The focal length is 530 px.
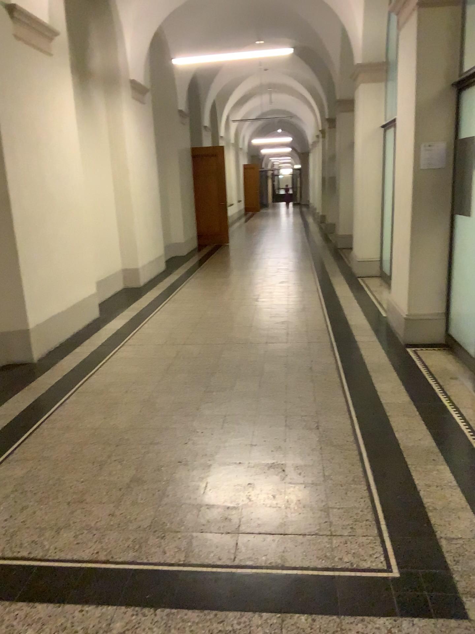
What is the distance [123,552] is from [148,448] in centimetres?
91

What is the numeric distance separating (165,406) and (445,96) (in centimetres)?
336

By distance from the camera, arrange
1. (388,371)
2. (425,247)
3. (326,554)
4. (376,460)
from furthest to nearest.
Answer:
(425,247) > (388,371) > (376,460) > (326,554)

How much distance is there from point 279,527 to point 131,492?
2.58 feet

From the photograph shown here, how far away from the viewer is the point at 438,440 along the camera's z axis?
119 inches

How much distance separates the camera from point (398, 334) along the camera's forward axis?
16.0ft

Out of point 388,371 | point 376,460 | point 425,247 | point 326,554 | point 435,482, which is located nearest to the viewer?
point 326,554

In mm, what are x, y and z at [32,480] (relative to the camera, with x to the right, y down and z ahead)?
(-1097, 878, 2801)

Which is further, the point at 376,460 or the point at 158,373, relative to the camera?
the point at 158,373

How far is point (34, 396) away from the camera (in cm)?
398

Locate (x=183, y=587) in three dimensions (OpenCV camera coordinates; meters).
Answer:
(-0.21, 1.03, 2.00)

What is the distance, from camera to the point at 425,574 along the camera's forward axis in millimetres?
2012

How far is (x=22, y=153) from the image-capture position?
4.57m

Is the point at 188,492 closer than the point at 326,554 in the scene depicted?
No

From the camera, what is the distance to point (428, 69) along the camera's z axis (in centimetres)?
430

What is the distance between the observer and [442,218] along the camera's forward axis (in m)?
4.59

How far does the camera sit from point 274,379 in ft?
13.4

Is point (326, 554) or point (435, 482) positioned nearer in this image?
point (326, 554)

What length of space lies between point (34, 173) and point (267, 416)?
313cm

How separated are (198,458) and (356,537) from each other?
3.37ft

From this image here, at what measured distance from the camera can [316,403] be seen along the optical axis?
3.61 meters

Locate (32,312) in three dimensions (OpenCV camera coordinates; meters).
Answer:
(-1.87, -0.03, 4.78)

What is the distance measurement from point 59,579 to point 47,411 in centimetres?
177
